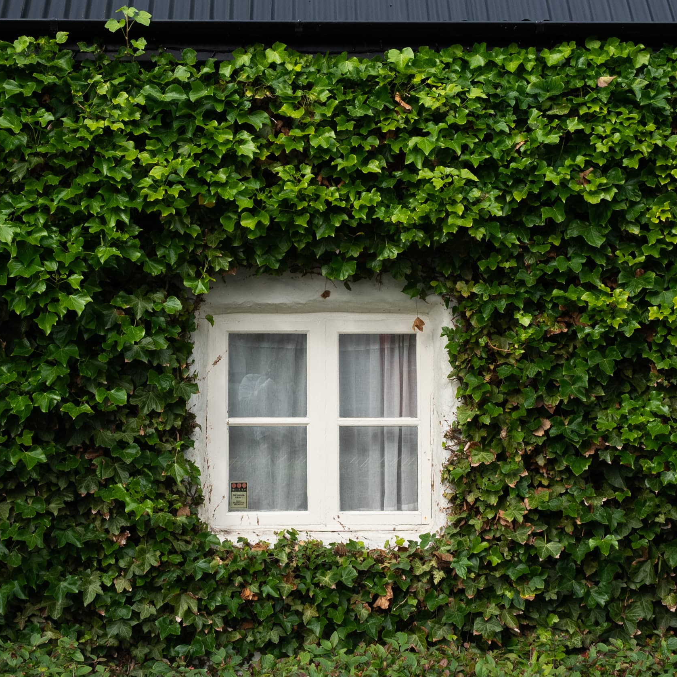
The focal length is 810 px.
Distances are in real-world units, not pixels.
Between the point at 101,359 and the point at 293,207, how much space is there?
1.15 m

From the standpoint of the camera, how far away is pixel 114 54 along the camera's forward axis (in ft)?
13.1

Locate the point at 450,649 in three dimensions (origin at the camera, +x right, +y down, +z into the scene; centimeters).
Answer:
(44, 123, 313)

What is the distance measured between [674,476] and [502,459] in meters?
0.79

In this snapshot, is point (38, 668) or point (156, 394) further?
point (156, 394)

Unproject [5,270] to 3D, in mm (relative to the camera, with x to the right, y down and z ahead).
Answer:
(-1531, -311, 3727)

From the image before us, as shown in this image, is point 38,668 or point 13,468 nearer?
point 38,668

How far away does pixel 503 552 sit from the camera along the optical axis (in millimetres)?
3873

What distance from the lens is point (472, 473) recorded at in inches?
158

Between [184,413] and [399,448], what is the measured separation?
3.70ft

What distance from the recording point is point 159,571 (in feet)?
12.6

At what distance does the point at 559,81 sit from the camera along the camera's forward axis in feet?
12.8

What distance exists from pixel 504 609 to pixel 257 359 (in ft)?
5.74

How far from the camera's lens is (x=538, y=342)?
392cm

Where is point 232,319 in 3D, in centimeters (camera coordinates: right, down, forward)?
(-54, -9, 415)

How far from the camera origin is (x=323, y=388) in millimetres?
4151

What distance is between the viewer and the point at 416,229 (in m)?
3.87

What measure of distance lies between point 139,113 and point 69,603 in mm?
2345

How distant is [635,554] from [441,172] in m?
2.08

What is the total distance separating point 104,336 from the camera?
3.81m

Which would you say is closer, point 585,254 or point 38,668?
point 38,668
